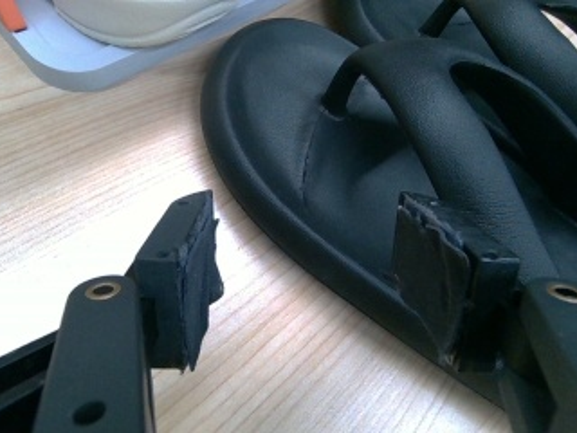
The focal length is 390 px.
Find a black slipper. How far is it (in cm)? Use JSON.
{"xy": [318, 157], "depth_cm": 17.0}
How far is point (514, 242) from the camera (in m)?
0.115
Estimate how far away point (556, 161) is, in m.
0.168
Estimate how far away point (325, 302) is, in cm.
16.1
